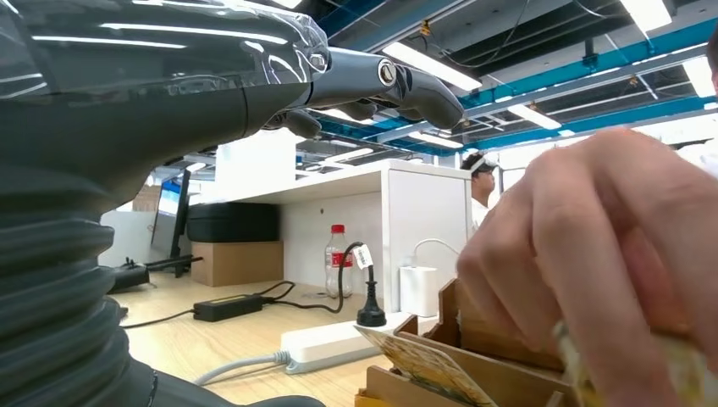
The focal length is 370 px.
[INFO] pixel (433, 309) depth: 48 cm
